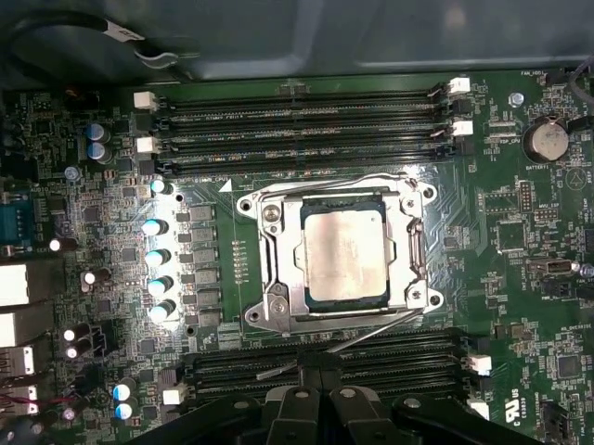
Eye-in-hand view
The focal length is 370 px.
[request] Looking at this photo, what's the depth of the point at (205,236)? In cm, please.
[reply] About 17.8 cm
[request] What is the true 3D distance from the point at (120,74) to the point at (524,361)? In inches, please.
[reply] About 10.1 in
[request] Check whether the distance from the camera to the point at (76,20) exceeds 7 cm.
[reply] Yes
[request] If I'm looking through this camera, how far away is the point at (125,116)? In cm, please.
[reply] About 18.2 cm
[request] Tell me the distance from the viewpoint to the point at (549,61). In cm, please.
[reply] About 19.1 cm
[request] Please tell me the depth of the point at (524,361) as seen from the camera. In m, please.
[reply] About 0.200 m
